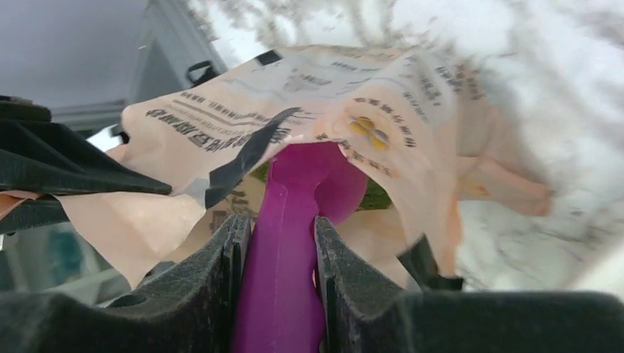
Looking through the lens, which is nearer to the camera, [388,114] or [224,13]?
[388,114]

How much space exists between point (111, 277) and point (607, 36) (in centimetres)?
210.8

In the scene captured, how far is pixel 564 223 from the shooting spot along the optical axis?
0.280 meters

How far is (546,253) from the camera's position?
0.959 feet

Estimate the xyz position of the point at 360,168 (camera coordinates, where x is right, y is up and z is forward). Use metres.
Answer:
(0.019, 0.003, 0.154)

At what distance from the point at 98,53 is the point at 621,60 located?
27.26 inches

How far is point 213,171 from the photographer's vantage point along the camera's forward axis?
17.9 cm

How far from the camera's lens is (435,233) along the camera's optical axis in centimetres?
16.7

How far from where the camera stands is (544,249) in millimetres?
293

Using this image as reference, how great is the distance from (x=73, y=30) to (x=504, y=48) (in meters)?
0.597

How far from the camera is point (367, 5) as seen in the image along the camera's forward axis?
0.353 metres

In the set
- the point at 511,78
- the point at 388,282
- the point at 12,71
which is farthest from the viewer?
the point at 12,71

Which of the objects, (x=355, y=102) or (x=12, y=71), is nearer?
(x=355, y=102)

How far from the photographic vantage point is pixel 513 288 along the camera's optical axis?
1.072 ft

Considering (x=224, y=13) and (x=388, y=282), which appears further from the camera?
(x=224, y=13)

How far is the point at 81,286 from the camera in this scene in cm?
189.0

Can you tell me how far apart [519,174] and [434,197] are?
0.453ft

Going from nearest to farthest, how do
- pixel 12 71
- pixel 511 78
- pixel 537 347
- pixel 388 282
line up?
pixel 537 347, pixel 388 282, pixel 511 78, pixel 12 71

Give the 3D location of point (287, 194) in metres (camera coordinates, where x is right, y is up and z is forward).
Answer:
(-0.009, -0.007, 0.152)

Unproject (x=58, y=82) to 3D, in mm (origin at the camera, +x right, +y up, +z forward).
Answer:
(-429, 159, 647)

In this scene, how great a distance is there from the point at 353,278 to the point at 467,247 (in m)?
0.279

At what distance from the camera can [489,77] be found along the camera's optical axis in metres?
0.296
